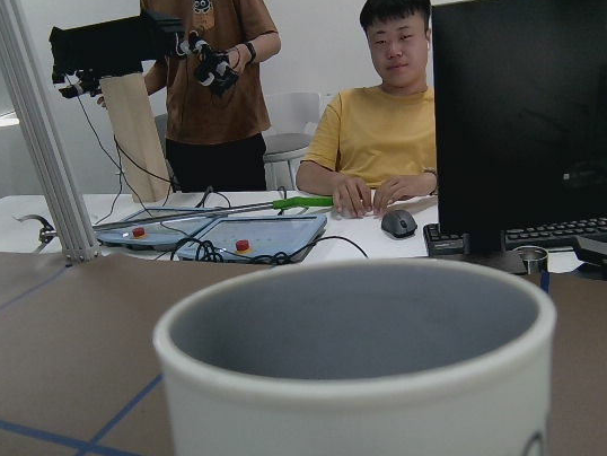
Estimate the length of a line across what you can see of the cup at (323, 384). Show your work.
True size ≈ 7.4 cm
Edges: (166, 384), (548, 384)
Apparent size = 548 − 166 = 382 px
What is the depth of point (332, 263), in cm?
15.1
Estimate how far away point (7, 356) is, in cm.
69.4
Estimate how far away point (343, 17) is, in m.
2.508
